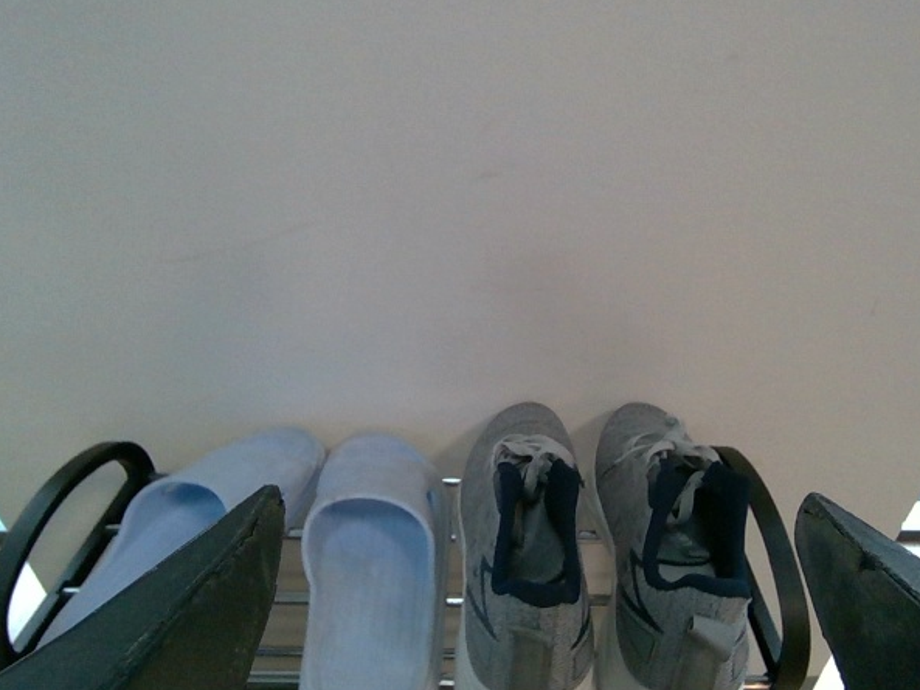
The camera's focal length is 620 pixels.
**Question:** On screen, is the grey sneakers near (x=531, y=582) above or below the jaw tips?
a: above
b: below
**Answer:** b

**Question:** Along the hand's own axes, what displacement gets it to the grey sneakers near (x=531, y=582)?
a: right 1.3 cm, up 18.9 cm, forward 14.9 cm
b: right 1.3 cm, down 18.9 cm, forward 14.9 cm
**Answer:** b

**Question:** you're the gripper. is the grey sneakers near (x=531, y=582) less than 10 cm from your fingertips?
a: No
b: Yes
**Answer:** a

